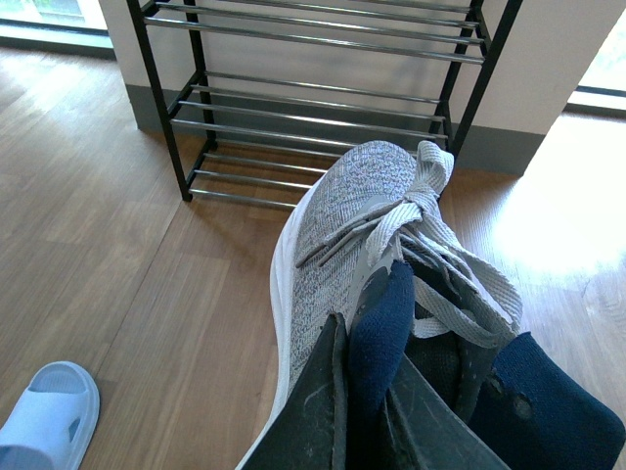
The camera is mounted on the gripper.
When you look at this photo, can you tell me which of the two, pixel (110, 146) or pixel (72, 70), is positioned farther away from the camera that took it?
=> pixel (72, 70)
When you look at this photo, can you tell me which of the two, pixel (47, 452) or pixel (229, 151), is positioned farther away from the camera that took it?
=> pixel (229, 151)
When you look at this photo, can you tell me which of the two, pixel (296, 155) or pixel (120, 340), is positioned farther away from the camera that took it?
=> pixel (296, 155)
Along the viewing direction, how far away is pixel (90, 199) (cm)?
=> 80.8 centimetres
